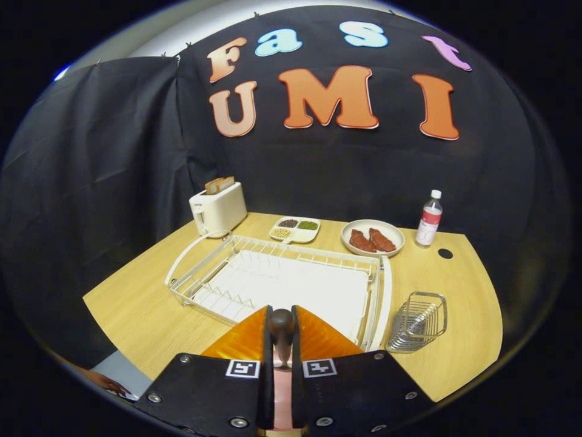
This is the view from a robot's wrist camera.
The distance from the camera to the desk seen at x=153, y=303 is 34.0 cm.
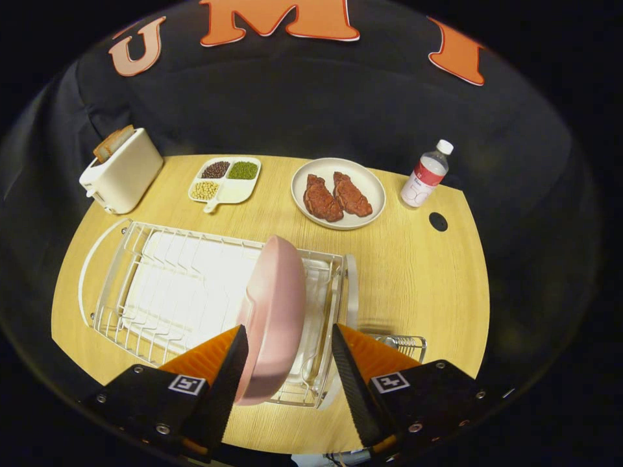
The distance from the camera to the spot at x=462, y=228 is 42.1 cm.
